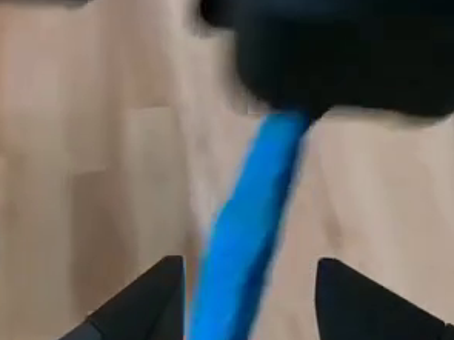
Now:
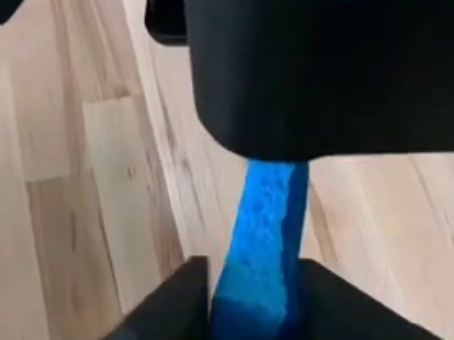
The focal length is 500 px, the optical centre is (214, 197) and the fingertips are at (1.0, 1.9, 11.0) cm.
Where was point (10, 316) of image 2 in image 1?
[41, 292]
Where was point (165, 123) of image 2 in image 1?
[197, 133]
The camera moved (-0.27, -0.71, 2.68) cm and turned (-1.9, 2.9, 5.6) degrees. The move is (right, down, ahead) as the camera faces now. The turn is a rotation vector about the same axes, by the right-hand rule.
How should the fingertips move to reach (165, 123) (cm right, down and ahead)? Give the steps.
In image 1: (197, 133)
Lens distortion: small
Corrected for the turn = (197, 133) rotated by (1.9, -2.9, -5.6) degrees = (164, 119)
Shift in y = 119 - 123 = -4 px, too small to triangulate
Depth by eye ≈ 34.5 cm
Right of the camera = (x - centre x) * depth / focal length = (165 - 214) * 34.5 / 500 = -3.4 cm
Down from the camera = (y - centre y) * depth / focal length = (123 - 197) * 34.5 / 500 = -5.1 cm
Offset = (right, down, depth) - fingertips = (-3.4, -5.1, 34.5) - (1.0, 1.9, 11.0) = (-4.4, -7.0, 23.5) cm
Between the fingers? no
